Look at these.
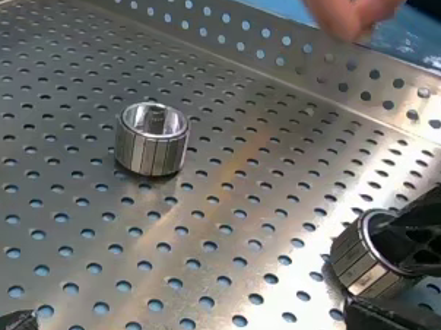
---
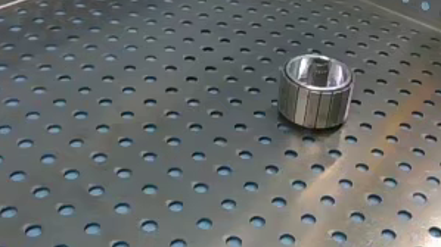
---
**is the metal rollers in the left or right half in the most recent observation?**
Right.

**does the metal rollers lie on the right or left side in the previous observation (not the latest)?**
Left.

